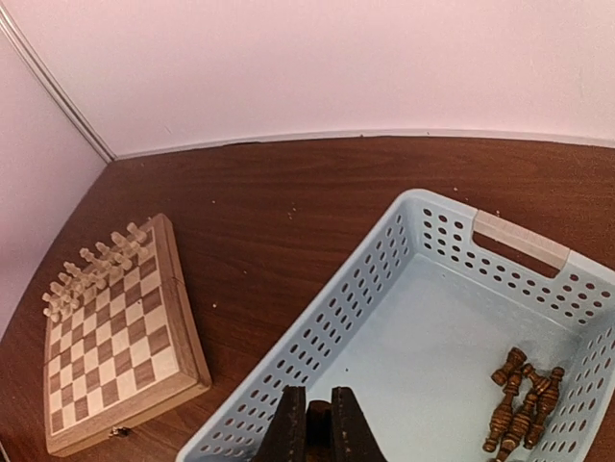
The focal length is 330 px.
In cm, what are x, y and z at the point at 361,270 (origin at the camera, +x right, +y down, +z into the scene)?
(3.9, 3.3, 25.1)

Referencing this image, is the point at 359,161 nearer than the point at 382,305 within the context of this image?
No

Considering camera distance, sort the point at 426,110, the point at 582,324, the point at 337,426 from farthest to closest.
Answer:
the point at 426,110 > the point at 582,324 > the point at 337,426

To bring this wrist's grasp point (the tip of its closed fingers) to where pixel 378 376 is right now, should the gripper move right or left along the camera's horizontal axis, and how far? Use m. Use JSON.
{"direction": "right", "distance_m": 0.055}

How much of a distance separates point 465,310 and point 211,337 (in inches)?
10.33

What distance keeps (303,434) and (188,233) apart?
1.412 ft

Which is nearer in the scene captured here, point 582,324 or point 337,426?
point 337,426

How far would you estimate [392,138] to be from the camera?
441 millimetres

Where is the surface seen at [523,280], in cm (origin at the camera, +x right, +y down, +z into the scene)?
(17.3, 4.3, 22.7)

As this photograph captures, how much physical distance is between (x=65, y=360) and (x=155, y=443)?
20.2 cm

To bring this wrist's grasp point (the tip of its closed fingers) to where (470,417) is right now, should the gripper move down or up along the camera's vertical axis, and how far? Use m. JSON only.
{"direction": "down", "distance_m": 0.095}

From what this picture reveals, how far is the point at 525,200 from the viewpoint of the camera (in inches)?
12.23

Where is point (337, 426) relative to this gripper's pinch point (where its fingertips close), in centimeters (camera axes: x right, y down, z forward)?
(0.5, -0.7, -2.3)

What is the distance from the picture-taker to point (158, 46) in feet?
1.518

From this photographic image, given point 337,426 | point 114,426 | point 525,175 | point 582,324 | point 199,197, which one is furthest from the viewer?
point 199,197

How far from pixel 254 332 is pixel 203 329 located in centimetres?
6.7

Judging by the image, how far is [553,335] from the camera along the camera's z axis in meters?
0.218

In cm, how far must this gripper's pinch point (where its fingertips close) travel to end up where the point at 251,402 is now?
14.7

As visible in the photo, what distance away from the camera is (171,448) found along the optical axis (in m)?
0.264

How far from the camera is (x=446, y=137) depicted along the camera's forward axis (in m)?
0.408

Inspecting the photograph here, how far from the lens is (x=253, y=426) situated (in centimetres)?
22.6

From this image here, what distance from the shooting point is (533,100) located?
340mm

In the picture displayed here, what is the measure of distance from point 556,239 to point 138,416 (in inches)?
18.98

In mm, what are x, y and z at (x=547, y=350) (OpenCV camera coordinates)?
(199, 103, 213)

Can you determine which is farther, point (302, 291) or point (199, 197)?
point (199, 197)

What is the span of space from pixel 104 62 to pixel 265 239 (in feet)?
1.740

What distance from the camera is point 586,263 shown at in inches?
6.77
